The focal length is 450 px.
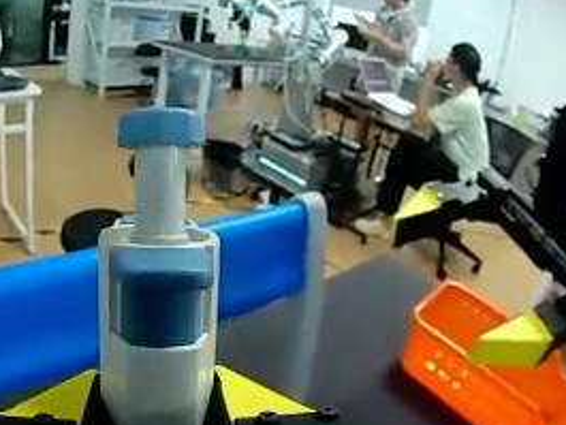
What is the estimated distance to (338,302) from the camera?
70.8 centimetres

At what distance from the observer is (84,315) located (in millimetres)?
219

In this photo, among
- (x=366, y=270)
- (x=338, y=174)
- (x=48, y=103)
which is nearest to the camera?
(x=366, y=270)

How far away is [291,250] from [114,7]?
441.0 centimetres

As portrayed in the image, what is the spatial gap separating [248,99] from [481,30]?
118.68 inches

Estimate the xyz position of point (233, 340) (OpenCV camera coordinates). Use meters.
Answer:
(-0.059, 0.167, 0.574)

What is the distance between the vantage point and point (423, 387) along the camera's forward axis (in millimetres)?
580

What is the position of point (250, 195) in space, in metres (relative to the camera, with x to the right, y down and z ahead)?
(-0.199, -0.106, 2.840)

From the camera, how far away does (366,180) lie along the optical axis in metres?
3.264

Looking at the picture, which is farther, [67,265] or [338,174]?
[338,174]

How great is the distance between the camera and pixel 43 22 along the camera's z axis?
15.636 ft

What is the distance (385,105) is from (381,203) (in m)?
0.577

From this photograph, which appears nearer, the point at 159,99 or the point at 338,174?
the point at 338,174

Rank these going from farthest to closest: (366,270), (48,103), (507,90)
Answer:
(507,90)
(48,103)
(366,270)

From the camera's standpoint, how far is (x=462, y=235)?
310.1 centimetres

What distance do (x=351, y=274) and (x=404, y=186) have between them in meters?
1.939

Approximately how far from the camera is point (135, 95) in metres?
4.425

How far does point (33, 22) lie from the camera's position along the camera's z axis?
15.389 feet

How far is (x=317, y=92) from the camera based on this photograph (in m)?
3.057

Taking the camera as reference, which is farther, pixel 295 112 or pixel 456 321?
pixel 295 112

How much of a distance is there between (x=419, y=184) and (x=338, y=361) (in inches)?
83.83

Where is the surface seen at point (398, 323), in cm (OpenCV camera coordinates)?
(19.1, 17.2, 69.6)

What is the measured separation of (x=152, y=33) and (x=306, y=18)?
2.149m
